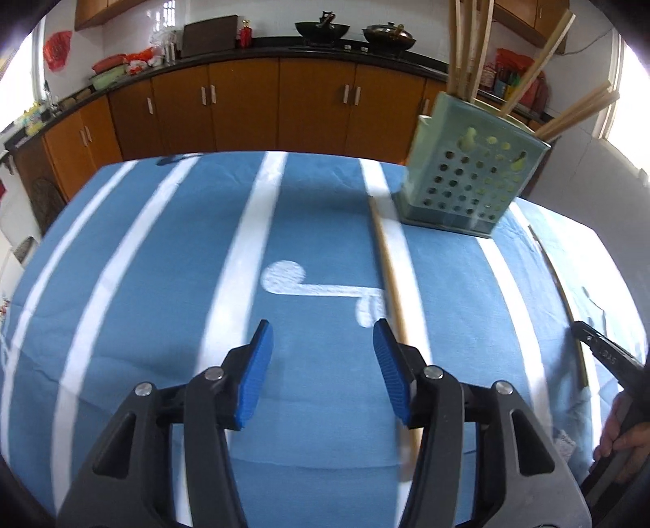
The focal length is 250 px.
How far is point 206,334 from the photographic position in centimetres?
15.6

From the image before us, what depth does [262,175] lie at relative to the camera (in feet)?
0.94

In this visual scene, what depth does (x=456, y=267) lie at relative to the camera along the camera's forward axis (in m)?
0.22

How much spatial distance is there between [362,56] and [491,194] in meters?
1.16

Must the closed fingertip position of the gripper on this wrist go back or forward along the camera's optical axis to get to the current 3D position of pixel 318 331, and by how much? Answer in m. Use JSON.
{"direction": "forward", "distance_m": 0.038}

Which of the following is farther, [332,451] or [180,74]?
[180,74]

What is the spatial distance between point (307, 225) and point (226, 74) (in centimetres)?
126.0

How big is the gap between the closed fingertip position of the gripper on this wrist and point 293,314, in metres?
0.05

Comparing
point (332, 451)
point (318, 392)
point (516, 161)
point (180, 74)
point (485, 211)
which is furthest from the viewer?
point (180, 74)

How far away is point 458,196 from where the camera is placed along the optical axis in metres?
0.22

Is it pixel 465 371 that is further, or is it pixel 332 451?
pixel 465 371

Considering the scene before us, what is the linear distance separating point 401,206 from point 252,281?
176 millimetres

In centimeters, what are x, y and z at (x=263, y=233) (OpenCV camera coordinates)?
(-5.6, -2.9, 22.3)

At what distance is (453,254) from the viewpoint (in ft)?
0.77

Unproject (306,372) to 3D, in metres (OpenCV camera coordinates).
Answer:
(-0.011, 0.069, 0.149)

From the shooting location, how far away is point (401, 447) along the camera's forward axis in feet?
0.39

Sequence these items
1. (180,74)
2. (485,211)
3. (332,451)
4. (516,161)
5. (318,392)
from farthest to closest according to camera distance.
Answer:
1. (180,74)
2. (485,211)
3. (516,161)
4. (318,392)
5. (332,451)

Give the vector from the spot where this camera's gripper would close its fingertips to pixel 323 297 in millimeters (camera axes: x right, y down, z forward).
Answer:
(0, -10, 56)

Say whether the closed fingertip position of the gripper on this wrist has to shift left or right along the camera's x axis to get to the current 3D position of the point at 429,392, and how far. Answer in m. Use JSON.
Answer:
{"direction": "right", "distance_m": 0.035}

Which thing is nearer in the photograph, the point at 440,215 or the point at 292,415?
the point at 292,415

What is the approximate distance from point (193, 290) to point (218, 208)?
4.01 inches

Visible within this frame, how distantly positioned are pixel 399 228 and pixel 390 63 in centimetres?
119.7

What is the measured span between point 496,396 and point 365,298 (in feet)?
0.44

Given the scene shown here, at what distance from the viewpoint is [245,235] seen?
8.67 inches

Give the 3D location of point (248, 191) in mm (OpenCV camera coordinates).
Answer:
(-84, -82, 263)

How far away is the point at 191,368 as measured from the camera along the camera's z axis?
0.14 metres

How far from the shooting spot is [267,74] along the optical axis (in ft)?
3.15
